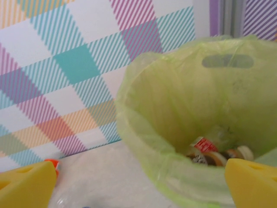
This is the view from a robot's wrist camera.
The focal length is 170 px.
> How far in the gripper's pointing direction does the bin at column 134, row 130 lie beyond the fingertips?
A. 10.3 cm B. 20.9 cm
A
